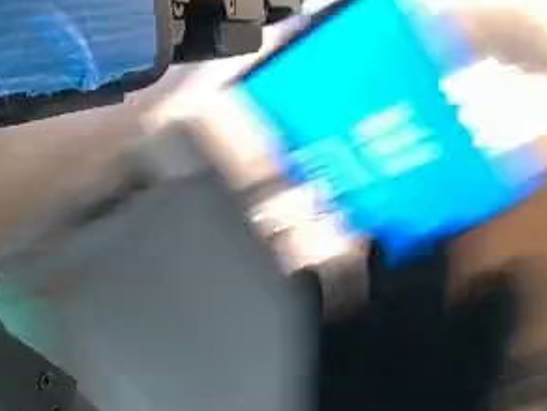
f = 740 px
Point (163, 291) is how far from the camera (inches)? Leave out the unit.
47.6
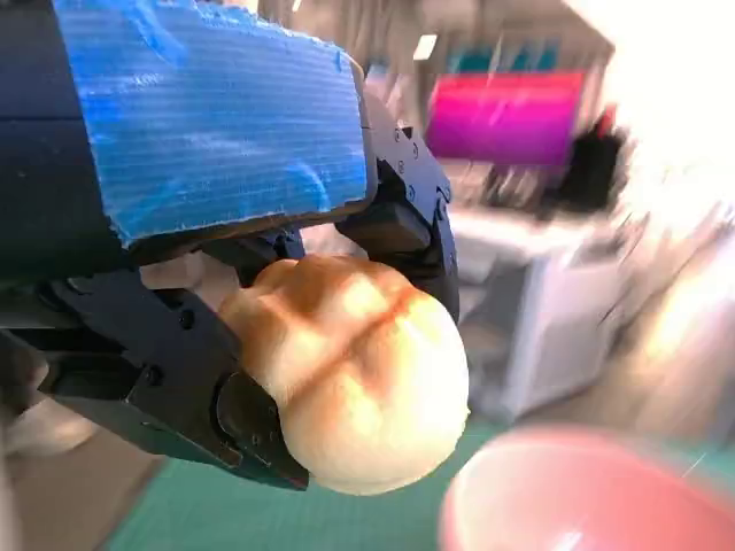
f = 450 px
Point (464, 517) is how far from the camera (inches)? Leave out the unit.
10.5
